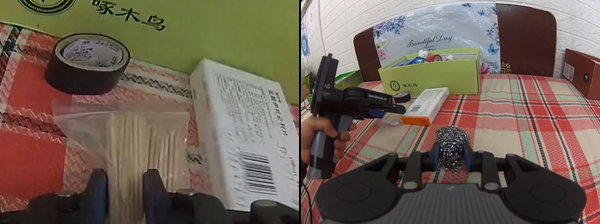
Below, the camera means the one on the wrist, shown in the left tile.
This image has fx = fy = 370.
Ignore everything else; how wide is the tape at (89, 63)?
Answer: ~40 millimeters.
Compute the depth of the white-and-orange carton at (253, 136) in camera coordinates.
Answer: ~184 millimeters.
